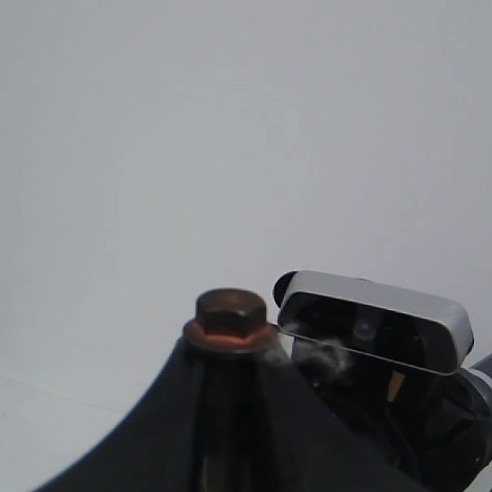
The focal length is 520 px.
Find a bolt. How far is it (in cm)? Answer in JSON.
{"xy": [230, 315], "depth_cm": 10.2}
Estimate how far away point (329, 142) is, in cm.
55.8
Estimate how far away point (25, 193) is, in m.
0.653
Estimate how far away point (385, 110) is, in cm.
53.6
